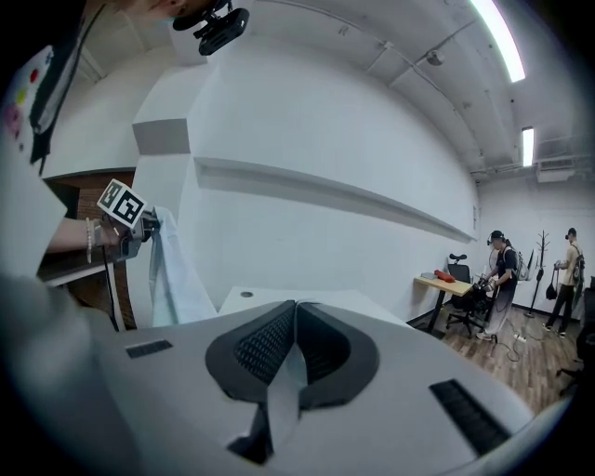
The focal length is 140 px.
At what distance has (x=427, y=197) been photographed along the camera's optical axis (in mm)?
1205

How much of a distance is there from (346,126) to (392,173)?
1.837ft

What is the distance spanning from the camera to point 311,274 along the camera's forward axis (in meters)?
1.025

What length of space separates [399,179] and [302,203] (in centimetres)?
92.0

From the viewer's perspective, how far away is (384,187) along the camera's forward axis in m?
1.004

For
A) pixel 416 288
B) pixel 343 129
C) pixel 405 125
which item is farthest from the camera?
pixel 416 288

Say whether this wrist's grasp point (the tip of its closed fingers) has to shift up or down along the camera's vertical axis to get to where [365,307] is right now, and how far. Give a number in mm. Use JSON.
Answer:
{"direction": "down", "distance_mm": 342}

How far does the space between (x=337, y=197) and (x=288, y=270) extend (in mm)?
667

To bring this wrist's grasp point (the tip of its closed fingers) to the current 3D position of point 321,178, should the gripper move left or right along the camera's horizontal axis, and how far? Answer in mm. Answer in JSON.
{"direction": "right", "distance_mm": 153}

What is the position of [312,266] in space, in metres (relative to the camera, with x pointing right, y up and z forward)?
(0.101, -0.251, 1.024)

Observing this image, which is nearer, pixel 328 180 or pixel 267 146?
pixel 267 146

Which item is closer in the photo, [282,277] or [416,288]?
[282,277]

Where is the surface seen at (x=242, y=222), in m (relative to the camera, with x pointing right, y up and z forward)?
(-0.372, 0.066, 0.872)

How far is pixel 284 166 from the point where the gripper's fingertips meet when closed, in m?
0.820

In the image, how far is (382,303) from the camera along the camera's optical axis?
1270mm

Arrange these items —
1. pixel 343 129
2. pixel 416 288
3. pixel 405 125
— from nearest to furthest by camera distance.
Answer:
pixel 343 129 → pixel 405 125 → pixel 416 288

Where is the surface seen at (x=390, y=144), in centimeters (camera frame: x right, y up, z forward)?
(85.3, 82.3, 103.7)

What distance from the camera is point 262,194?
35.50 inches

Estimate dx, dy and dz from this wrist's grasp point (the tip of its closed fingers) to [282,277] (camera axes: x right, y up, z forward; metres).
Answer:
(-0.114, -0.265, 0.856)

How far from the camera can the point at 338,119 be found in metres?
0.886

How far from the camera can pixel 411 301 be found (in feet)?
4.711

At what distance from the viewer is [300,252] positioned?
0.991 m

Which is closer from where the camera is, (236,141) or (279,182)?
(236,141)

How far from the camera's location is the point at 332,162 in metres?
0.872

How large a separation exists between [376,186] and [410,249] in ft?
3.095

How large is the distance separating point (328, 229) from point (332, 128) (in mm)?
755

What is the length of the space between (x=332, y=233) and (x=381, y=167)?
69.4 cm
